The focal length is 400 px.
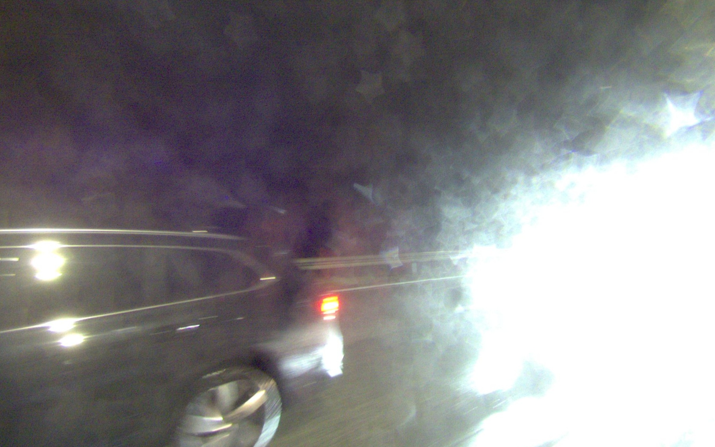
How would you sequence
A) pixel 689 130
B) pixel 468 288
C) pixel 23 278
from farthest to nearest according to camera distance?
pixel 689 130, pixel 468 288, pixel 23 278

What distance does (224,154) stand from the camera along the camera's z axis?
1261cm

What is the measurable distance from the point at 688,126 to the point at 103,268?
5998 cm

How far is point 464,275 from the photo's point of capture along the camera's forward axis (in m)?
13.4

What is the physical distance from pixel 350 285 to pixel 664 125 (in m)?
52.6

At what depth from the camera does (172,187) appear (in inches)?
512

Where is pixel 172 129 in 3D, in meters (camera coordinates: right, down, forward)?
(-6.24, -3.05, 13.19)

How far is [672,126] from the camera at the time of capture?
158ft

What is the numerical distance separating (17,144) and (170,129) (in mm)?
4020

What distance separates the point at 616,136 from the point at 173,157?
52987mm

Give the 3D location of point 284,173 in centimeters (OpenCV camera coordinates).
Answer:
(-397, -259, 2129)

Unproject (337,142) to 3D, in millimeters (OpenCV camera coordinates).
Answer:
(-1072, -4142, 21206)

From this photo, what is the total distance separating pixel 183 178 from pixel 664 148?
4491 centimetres

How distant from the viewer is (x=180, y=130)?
1375cm

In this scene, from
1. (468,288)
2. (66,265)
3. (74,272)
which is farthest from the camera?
(468,288)

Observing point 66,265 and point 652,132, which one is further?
point 652,132

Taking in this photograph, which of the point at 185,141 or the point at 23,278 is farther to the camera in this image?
the point at 185,141

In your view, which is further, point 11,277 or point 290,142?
point 290,142

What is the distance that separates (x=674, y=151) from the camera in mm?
39425

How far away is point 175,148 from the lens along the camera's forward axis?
1207 centimetres

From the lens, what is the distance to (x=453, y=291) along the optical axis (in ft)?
31.6

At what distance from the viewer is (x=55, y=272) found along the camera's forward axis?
6.30 ft

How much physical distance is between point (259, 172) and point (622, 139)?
47.7 m
